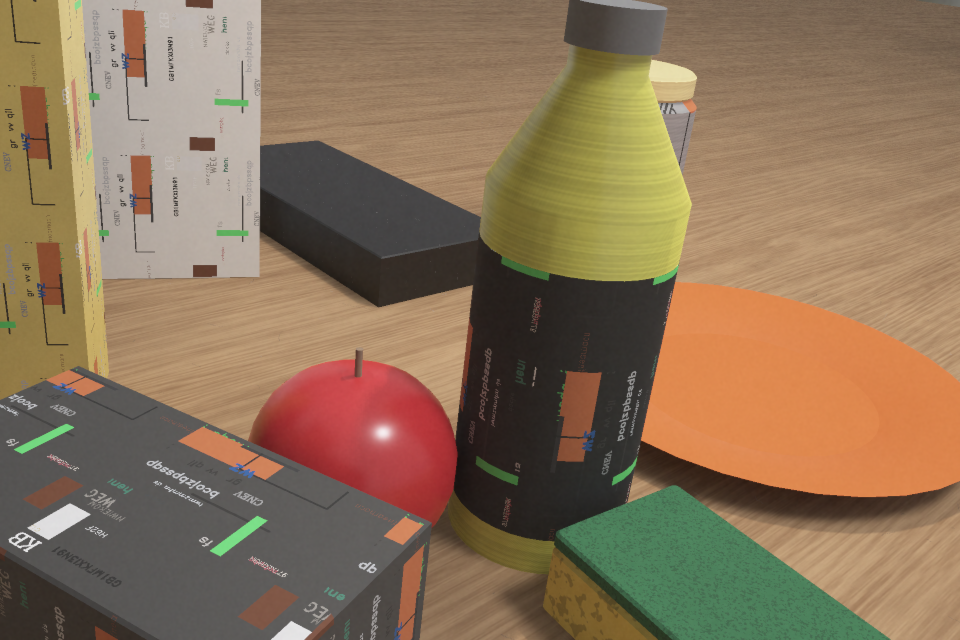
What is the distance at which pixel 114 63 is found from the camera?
1.523ft

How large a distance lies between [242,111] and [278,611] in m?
0.363

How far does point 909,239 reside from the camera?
0.754 metres

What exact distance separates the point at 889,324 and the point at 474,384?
1.228ft

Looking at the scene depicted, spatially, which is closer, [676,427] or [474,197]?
[676,427]

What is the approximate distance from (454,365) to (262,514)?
25.4cm

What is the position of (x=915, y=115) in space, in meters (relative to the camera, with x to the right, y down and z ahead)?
(0.638, -0.300, 1.325)

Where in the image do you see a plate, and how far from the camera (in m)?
[800,397], 0.465 m

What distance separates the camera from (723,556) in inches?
11.55

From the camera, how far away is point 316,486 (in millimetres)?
226

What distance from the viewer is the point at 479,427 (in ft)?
1.036

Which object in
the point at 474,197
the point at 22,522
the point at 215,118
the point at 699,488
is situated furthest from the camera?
the point at 474,197

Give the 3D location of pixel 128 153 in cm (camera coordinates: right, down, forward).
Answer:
(-18.9, -8.9, 48.5)

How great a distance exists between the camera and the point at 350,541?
0.209 m

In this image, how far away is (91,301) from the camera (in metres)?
0.374

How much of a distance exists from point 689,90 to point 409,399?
13.16 inches

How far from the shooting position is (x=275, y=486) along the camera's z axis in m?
0.224

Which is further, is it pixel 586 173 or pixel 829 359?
pixel 829 359
